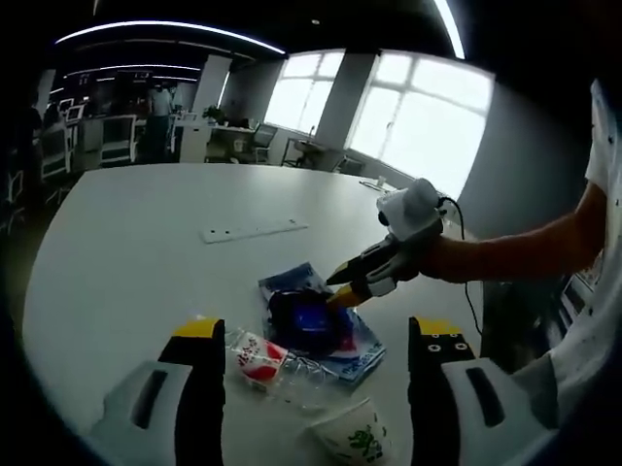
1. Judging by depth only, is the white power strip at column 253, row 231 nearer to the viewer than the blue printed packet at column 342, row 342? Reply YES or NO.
NO
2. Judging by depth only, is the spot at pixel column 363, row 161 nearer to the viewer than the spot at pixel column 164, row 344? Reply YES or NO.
NO
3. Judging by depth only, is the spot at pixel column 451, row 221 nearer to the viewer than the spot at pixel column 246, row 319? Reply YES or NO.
NO
